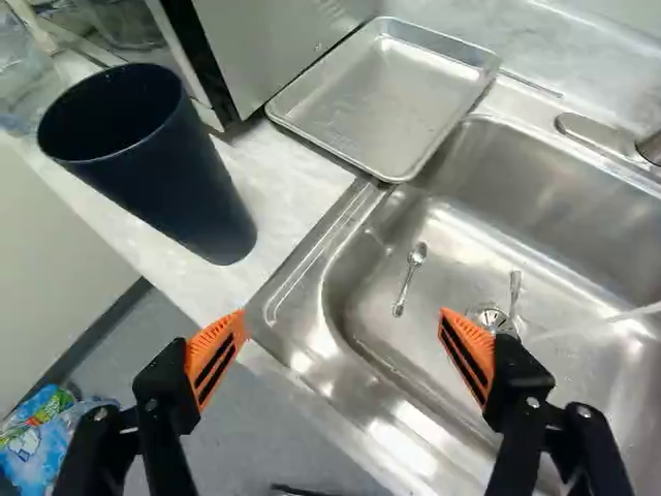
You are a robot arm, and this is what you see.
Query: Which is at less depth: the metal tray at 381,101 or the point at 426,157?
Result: The point at 426,157
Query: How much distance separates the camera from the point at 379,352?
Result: 17.0 inches
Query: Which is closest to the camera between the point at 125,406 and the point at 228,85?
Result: The point at 228,85
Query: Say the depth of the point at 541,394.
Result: 4.2 inches
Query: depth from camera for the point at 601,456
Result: 3.2 inches
